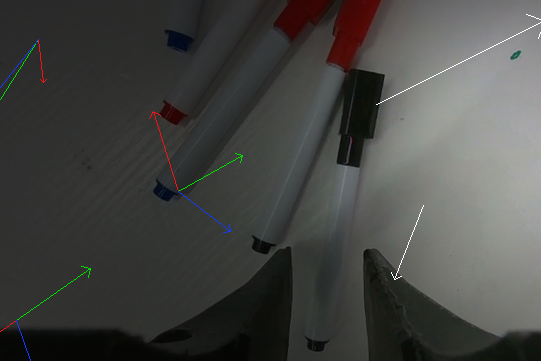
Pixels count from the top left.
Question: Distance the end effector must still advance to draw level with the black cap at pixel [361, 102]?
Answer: 3.9 cm.

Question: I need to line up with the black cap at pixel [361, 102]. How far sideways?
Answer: 1.2 cm right.

